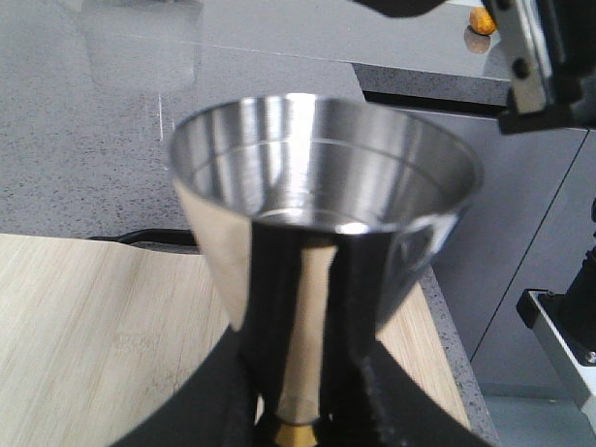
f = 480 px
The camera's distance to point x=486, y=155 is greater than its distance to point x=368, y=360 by 0.722 m.
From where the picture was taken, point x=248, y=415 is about 0.073 m away.
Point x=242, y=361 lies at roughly 0.084 m from the camera.
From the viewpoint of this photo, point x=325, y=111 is 0.113 m away.
